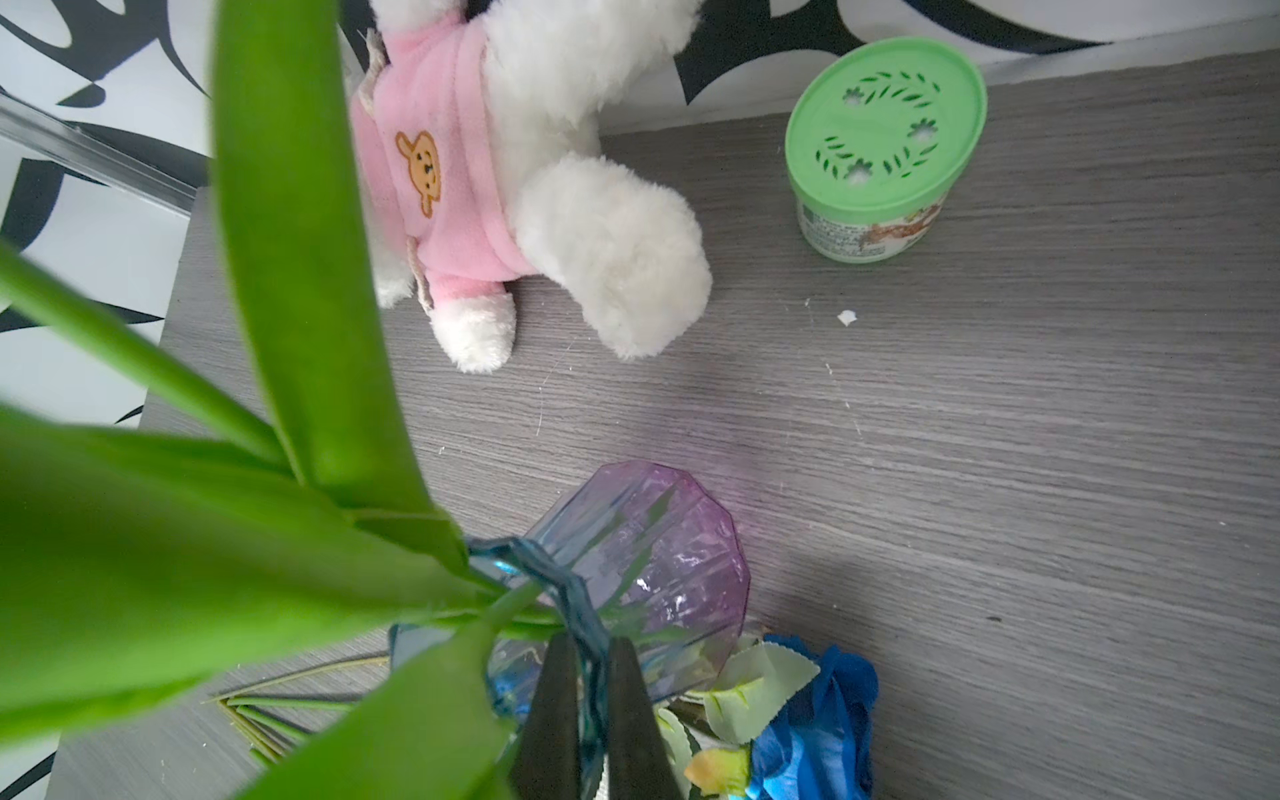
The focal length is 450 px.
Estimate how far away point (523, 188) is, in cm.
22.2
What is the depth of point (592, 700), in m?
0.085
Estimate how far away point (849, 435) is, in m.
0.211
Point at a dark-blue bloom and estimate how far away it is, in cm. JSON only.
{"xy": [811, 754], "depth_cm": 15.4}
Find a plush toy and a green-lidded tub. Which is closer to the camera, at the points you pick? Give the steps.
Plush toy: pixel (495, 198), depth ≈ 22.8 cm
Green-lidded tub: pixel (891, 112), depth ≈ 17.4 cm
Depths: 17.4 < 22.8
Closer: green-lidded tub
